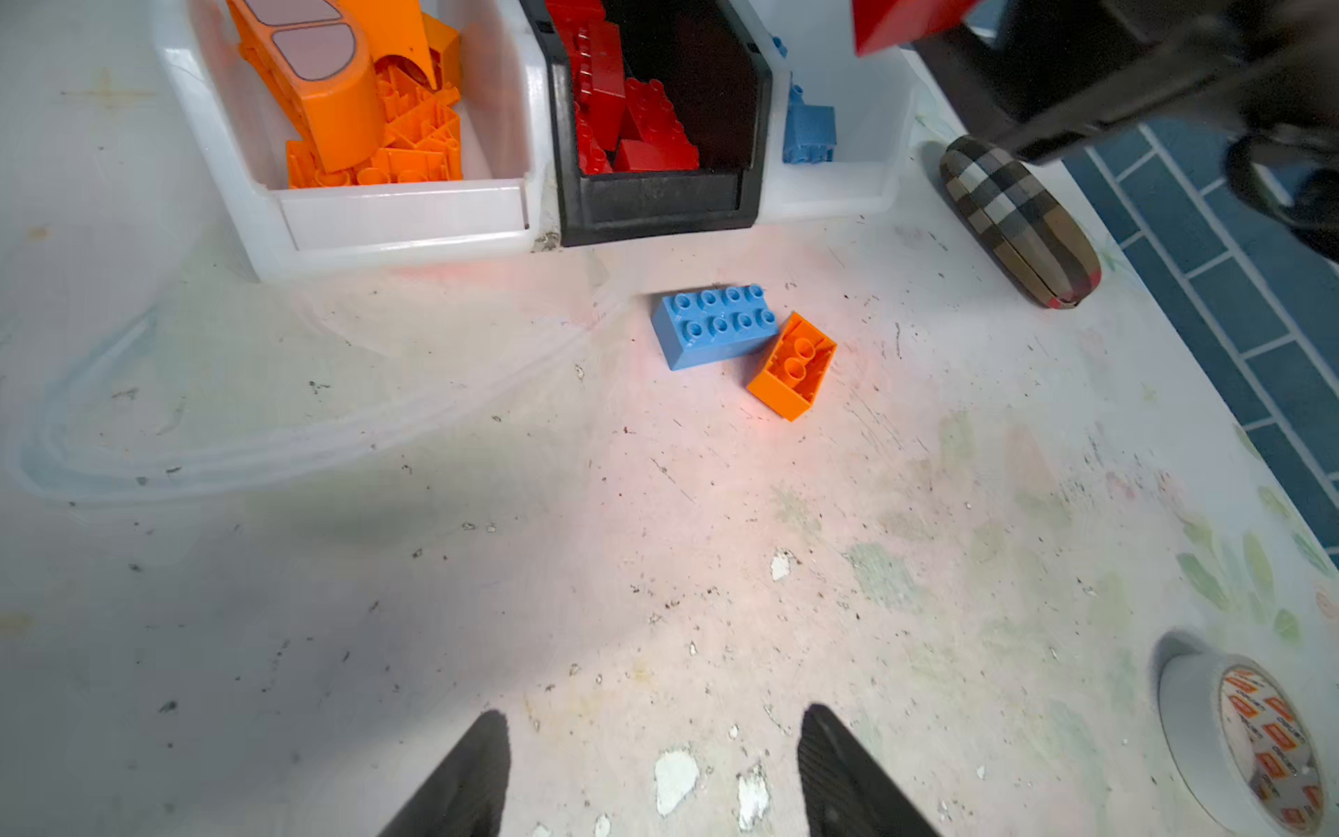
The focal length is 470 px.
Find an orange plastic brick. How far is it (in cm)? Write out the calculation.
Location: (788, 379)
Opposite edges: (772, 408), (819, 331)
Size in pixels = √((819 − 772)² + (408 − 331)²) = 90 px
True size ≈ 5.3 cm
Distance = focal length × true size ÷ size in pixels = 470 × 5.3 ÷ 90 = 27.7 cm
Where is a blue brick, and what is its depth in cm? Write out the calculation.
Location: (708, 323)
Opposite edges: (657, 336), (769, 310)
Size in pixels = √((769 − 657)² + (336 − 310)²) = 115 px
True size ≈ 6.4 cm
Distance = focal length × true size ÷ size in pixels = 470 × 6.4 ÷ 115 = 26.2 cm
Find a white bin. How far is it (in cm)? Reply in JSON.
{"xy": [346, 228], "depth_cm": 18.2}
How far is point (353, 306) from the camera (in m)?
0.210
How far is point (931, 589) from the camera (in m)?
0.260
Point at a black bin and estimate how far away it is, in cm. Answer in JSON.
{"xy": [690, 44], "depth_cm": 27.0}
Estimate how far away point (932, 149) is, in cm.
43.0
